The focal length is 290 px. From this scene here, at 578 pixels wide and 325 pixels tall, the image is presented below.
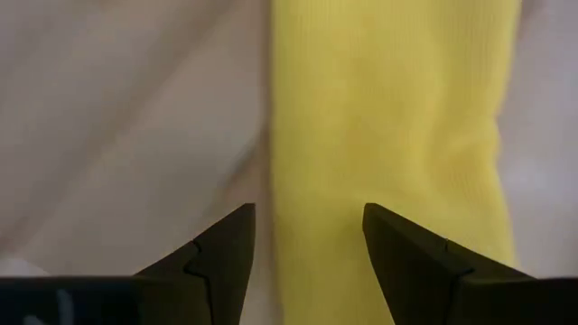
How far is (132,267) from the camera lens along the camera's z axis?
0.362ft

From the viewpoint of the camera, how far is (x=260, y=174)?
12.7 cm

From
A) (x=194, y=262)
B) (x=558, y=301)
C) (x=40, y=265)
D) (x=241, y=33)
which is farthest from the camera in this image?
(x=241, y=33)

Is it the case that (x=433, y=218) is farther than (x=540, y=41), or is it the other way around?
(x=540, y=41)

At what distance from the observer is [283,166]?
12.5 cm

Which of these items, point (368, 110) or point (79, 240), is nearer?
point (79, 240)

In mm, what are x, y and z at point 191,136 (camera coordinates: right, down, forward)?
(-39, -11, 120)

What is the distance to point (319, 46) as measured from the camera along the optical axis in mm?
127

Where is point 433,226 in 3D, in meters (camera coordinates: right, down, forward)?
(0.066, 0.028, 0.131)

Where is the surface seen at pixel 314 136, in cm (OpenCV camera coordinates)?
(1.2, -1.2, 12.6)

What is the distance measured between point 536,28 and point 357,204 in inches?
6.73

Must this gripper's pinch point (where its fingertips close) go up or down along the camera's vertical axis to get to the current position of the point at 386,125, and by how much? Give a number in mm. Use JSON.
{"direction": "up", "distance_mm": 35}

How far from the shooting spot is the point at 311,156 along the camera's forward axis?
126 mm

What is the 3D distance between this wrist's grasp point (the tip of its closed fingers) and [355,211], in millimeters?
27

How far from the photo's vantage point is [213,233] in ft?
0.255

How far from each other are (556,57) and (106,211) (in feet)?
0.874

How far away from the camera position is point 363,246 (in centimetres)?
12.8

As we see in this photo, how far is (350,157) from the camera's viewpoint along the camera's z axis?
0.419ft

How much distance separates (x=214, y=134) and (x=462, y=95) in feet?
0.383

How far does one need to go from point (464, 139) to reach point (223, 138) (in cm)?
11.1

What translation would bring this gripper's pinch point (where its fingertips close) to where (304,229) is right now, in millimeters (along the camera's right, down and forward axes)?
(-3, 9, 15)

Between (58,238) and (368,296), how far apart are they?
0.123 meters

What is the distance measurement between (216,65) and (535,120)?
0.189 meters

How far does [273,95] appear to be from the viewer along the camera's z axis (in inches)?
5.12

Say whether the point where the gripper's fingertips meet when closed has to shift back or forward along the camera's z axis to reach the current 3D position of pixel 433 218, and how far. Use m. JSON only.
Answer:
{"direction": "forward", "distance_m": 0.023}

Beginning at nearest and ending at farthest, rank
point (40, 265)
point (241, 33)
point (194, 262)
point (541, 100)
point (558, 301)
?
point (558, 301)
point (194, 262)
point (40, 265)
point (241, 33)
point (541, 100)
